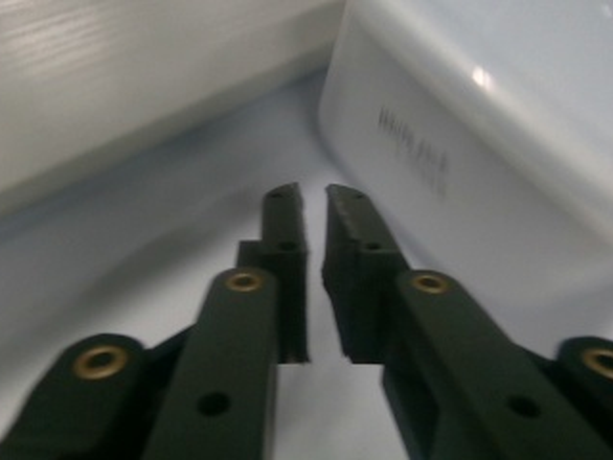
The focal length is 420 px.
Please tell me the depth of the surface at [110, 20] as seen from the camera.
The surface at [110, 20] is at a depth of 15.5 centimeters.

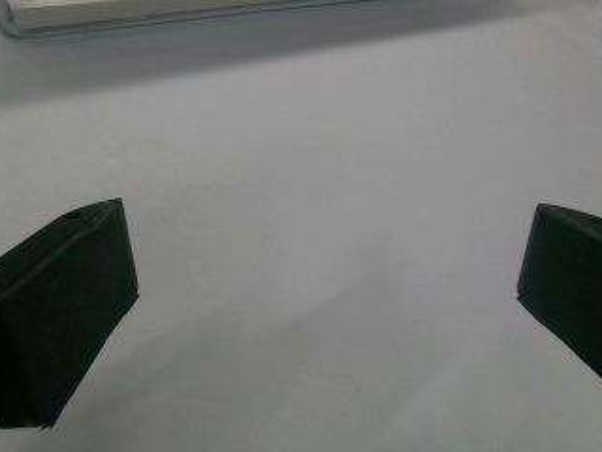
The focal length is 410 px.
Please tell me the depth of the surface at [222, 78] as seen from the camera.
The surface at [222, 78] is at a depth of 20.3 centimeters.

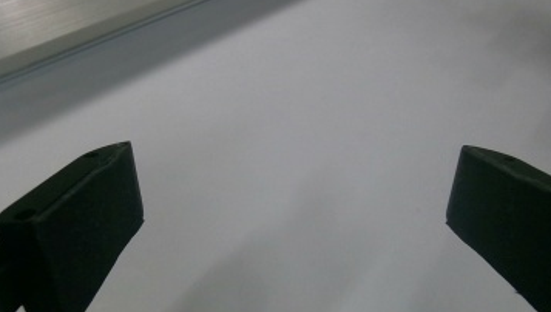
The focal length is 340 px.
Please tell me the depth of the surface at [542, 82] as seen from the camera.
The surface at [542, 82] is at a depth of 26.4 centimeters.

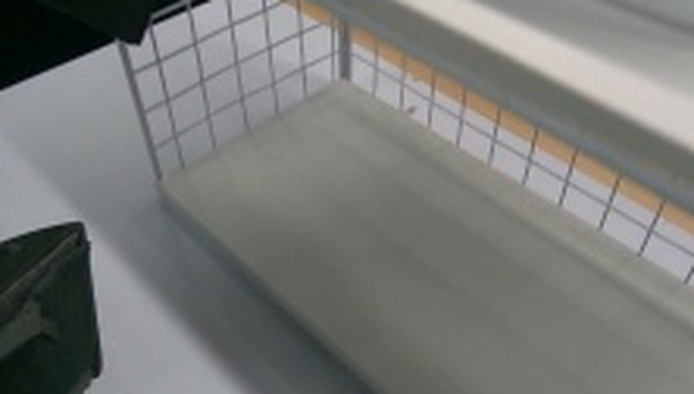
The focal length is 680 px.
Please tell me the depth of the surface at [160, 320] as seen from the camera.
The surface at [160, 320] is at a depth of 35.5 centimeters.

